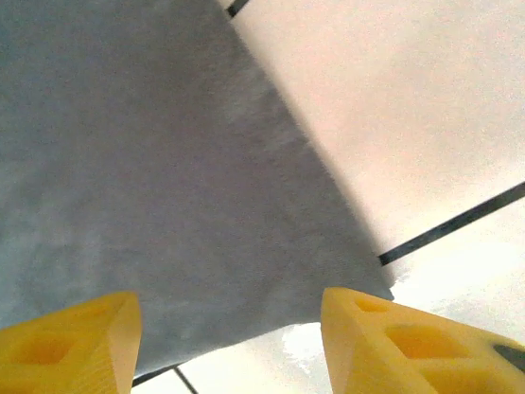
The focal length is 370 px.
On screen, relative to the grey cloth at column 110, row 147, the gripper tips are lower.
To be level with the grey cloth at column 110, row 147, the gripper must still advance 0.09 metres.
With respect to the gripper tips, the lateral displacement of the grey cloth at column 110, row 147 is 0.05 metres to the left.
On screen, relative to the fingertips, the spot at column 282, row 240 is higher.
